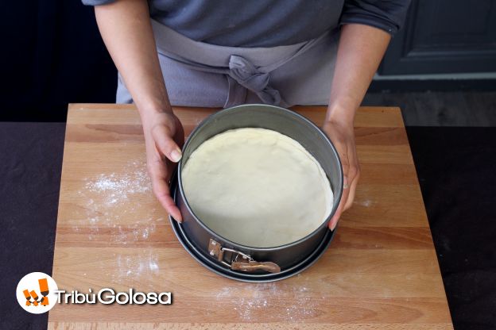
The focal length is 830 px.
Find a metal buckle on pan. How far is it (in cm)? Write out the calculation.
Location: (242, 261)
Opposite edges: (208, 248), (278, 272)
Size in pixels = sqrt((278 - 208)^2 + (272 - 248)^2) = 74 px
Real size ≈ 10.3 cm
Depth = focal length * real size / size in pixels = 830 * 10.3 / 74 = 115.5 cm
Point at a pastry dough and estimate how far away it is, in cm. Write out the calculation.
Location: (256, 188)
Opposite edges: (183, 167), (331, 207)
Size in pixels = sqrt((331 - 183)^2 + (207 - 167)^2) = 153 px
Real size ≈ 23.0 cm
Depth = focal length * real size / size in pixels = 830 * 23.0 / 153 = 124.8 cm
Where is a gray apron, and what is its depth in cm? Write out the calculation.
Location: (242, 72)
Opposite edges: (119, 75), (332, 72)
Size in pixels = sqrt((332 - 119)^2 + (75 - 72)^2) = 213 px
Real size ≈ 37.1 cm
Depth = focal length * real size / size in pixels = 830 * 37.1 / 213 = 144.6 cm
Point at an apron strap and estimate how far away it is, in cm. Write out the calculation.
Location: (247, 74)
Opposite edges: (160, 53), (330, 34)
Size in pixels = sqrt((330 - 160)^2 + (53 - 34)^2) = 171 px
Real size ≈ 29.3 cm
Depth = focal length * real size / size in pixels = 830 * 29.3 / 171 = 142.2 cm
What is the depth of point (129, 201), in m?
1.31
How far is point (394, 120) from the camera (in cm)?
145.0
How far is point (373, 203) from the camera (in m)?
1.34
